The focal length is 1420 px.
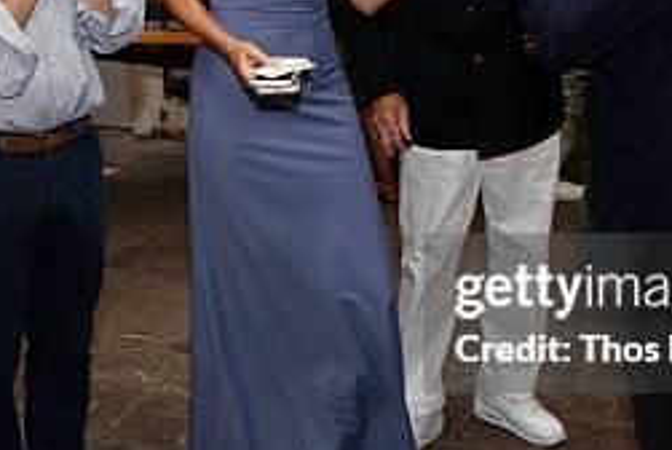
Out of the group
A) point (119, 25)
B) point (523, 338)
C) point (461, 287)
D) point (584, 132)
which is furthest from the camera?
point (584, 132)

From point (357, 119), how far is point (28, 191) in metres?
0.83

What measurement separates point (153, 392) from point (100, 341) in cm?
48

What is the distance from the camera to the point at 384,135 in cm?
344

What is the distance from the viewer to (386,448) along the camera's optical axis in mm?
3327

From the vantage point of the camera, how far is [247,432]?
3319 millimetres

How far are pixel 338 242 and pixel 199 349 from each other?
1.37 feet

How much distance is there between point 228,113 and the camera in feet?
10.4

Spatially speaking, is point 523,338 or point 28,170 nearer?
point 28,170

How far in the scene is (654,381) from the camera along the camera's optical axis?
2761 mm

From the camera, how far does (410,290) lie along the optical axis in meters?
3.62

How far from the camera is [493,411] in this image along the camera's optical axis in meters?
3.97

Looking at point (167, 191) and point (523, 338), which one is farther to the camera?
point (167, 191)

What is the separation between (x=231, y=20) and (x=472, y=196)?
2.52 ft

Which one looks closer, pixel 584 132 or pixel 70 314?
pixel 70 314

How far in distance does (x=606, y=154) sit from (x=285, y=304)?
33.5 inches

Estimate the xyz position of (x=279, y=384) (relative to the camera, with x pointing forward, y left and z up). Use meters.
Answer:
(3.26, 0.13, -0.36)

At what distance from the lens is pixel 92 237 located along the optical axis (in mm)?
3022

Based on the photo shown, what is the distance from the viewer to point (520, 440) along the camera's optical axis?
12.8 ft

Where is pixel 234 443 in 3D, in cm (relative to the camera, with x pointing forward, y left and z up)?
(334, 24, -51)

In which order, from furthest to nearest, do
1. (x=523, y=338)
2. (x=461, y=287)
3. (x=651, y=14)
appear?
(x=461, y=287), (x=523, y=338), (x=651, y=14)

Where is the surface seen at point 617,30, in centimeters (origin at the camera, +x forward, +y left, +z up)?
(256, -50, 35)

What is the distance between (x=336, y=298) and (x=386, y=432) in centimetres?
35
